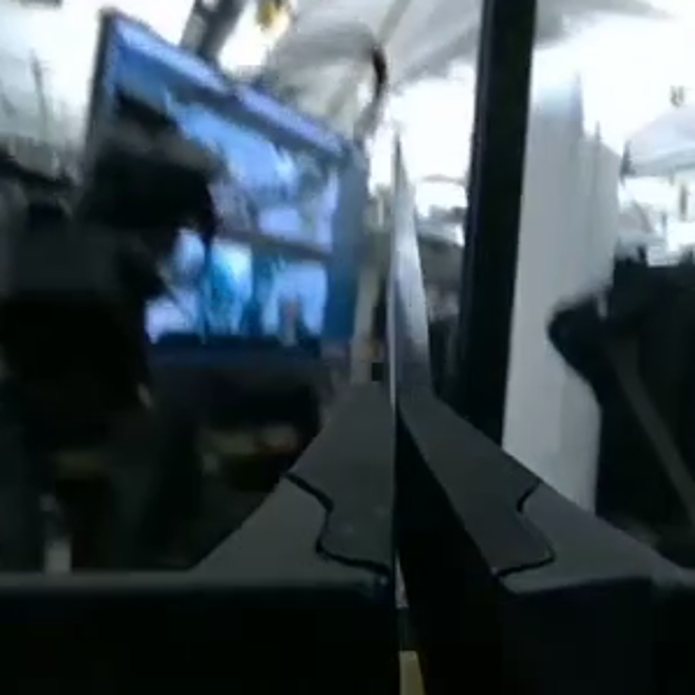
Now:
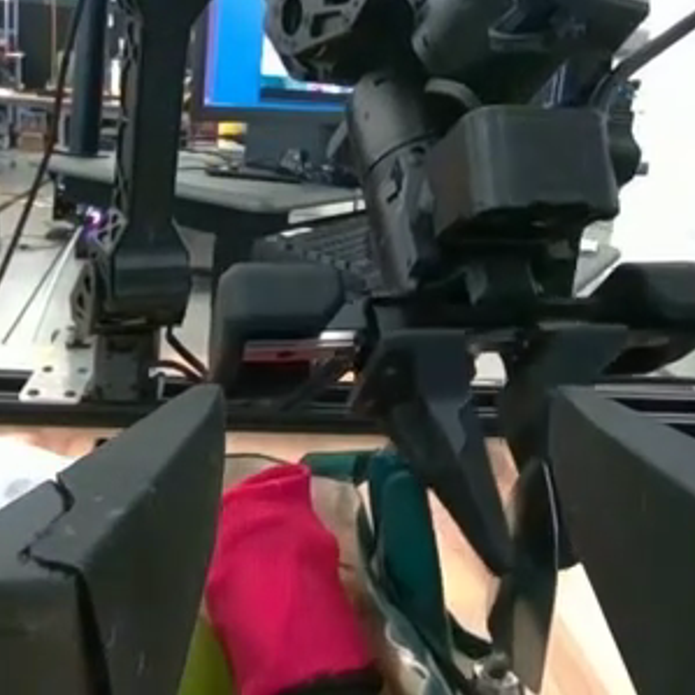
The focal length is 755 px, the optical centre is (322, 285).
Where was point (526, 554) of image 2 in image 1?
moved
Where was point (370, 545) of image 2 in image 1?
moved
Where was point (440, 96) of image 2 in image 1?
moved
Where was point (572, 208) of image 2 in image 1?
moved
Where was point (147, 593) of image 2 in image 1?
on the gripper
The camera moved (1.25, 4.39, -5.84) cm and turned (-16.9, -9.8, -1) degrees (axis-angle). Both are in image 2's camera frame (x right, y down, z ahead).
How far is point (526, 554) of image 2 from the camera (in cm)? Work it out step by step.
Same point in image 1: it moved, so can't triangulate
Estimated depth ≈ 25.7 cm
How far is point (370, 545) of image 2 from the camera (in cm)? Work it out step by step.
Same point in image 1: it moved, so can't triangulate
Estimated depth ≈ 27.9 cm
